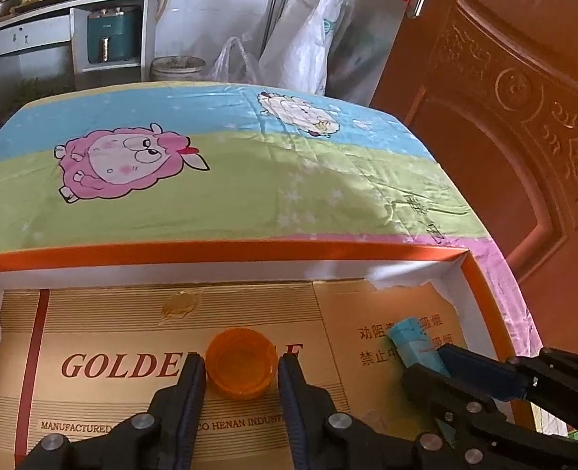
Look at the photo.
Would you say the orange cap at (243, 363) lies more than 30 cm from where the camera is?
nope
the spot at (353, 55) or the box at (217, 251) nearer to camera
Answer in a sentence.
The box at (217, 251) is in front.
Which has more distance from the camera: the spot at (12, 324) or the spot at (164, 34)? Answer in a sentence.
The spot at (164, 34) sits farther back.
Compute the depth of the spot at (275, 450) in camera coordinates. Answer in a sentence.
It's about 10.1 cm away.
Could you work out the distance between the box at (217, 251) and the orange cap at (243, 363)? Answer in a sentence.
I'd say 5.1 cm.
